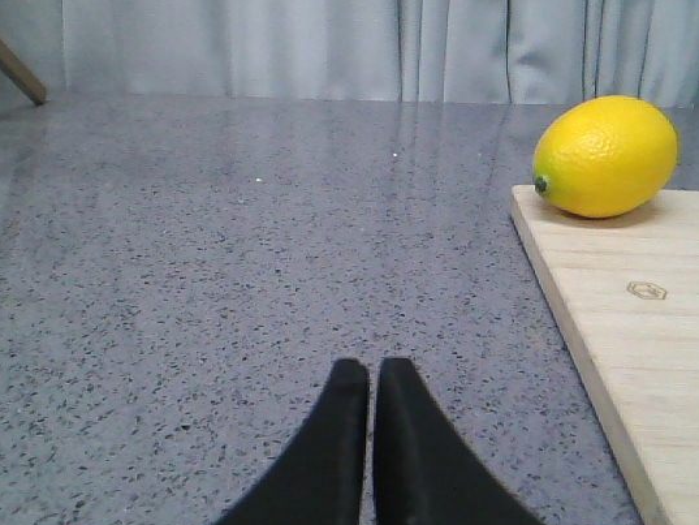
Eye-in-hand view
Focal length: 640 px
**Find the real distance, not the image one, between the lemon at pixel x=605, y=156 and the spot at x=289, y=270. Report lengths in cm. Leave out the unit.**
17.7

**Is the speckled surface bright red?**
No, it's dark grey.

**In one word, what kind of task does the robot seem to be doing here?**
Manipulation

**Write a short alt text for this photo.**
Gripper above a speckled countertop

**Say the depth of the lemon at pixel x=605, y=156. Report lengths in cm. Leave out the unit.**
33.0

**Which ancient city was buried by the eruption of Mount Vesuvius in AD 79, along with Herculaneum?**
Pompeii

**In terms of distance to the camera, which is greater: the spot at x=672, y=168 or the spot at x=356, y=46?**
spot at x=356, y=46

